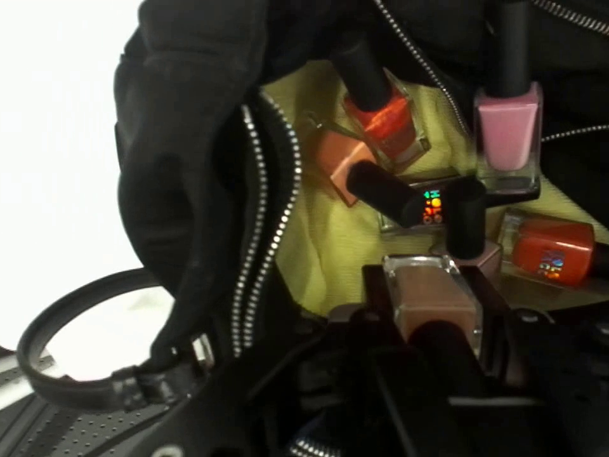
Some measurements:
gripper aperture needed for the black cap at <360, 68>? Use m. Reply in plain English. Edge to edge, the black cap at <360, 68> spans 0.016 meters.
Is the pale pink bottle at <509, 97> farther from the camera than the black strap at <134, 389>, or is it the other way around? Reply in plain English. Of the pair the pale pink bottle at <509, 97> and the black strap at <134, 389>, the one farther out is the pale pink bottle.
